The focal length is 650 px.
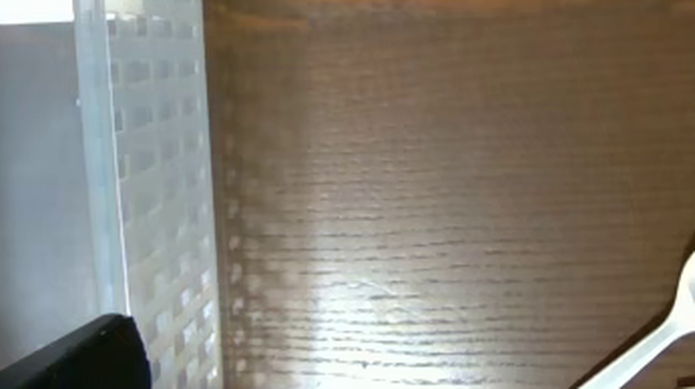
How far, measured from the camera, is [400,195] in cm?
26.1

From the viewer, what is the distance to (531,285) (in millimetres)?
258

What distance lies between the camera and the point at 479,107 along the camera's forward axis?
247 mm

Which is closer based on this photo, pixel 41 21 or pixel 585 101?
pixel 585 101

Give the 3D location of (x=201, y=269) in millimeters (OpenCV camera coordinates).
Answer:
(-55, 28, 267)

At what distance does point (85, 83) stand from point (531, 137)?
15.5cm

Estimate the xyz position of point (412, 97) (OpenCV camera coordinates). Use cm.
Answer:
(2.6, -3.8, 25.1)

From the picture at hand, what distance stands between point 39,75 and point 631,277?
252 millimetres

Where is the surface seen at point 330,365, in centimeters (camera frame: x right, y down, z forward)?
(-0.6, 7.1, 28.3)

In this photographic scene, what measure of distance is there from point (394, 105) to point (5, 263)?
18.0 centimetres

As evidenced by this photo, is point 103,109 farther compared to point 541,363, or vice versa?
point 541,363

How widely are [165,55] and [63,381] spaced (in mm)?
160

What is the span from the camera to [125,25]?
19.4 cm

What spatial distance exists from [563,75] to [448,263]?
0.286ft

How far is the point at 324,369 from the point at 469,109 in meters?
0.12

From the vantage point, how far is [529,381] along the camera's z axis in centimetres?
26.7

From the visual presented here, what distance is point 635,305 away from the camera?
9.90 inches

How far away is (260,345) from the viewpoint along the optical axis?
0.29m

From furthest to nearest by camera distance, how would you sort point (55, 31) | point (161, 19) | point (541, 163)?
point (55, 31), point (541, 163), point (161, 19)

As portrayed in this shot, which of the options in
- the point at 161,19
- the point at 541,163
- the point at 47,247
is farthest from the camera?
the point at 47,247

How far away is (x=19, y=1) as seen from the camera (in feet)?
0.89

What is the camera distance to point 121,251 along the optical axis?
0.617 feet

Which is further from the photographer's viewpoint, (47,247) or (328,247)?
(47,247)
